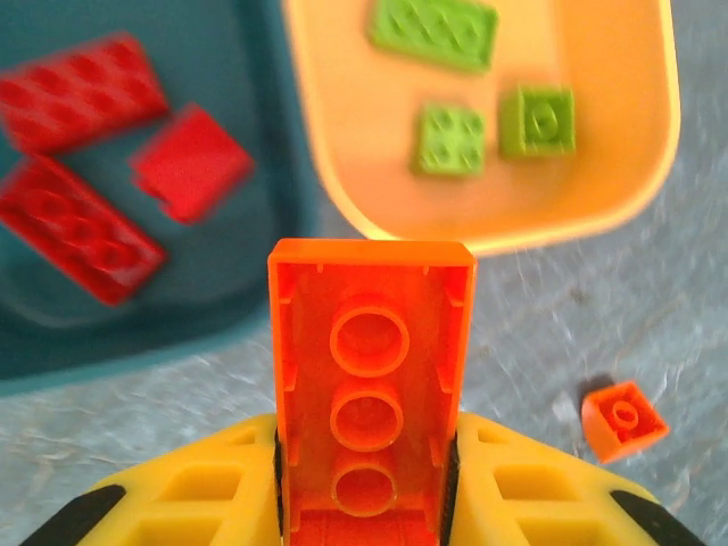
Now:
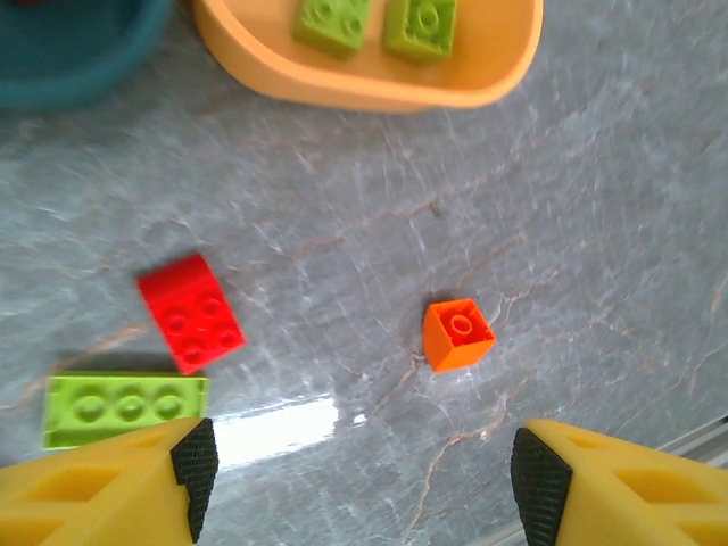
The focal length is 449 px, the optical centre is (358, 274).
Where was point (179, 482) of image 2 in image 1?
on the gripper
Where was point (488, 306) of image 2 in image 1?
[652, 380]
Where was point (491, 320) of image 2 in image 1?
[658, 394]
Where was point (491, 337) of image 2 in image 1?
[662, 426]
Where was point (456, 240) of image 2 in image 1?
[605, 321]
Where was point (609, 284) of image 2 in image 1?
out of view
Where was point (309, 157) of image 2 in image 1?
hidden
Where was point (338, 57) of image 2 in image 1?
[458, 180]
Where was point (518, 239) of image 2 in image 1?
[677, 303]
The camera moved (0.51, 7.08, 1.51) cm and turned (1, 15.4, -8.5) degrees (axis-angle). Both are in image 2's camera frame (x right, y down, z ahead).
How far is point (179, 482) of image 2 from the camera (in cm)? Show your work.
Same point in image 1: it moves with the camera, so can't triangulate
Depth by eye ≈ 7.7 cm
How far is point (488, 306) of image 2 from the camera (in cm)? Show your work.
Same point in image 1: (652, 380)
Lens distortion: small
With the camera's turn undone = (652, 380) rotated by (-1, -15.4, 8.5) degrees = (487, 405)
Parallax in y = 405 - 306 = 99 px
Pixels from centre = 405 - 274 = 131 px
Depth = (focal length * move down - pixels from centre * move ahead) / parallax = (449 * 7.08 - 131 * 1.51) / 99 = (3178.92 - 197.81) / 99 = 2981.11 / 99 = 30.1 cm
